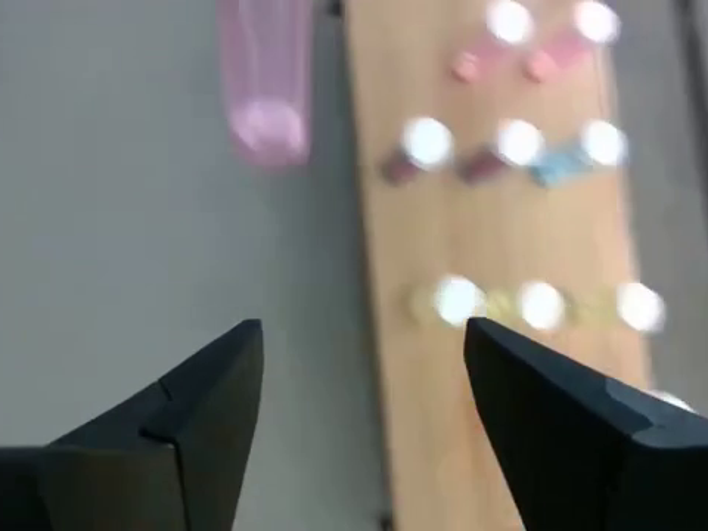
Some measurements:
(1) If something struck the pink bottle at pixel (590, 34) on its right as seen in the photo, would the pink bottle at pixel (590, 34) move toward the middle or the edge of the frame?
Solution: the middle
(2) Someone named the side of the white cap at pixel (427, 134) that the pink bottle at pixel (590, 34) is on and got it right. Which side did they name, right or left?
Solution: right
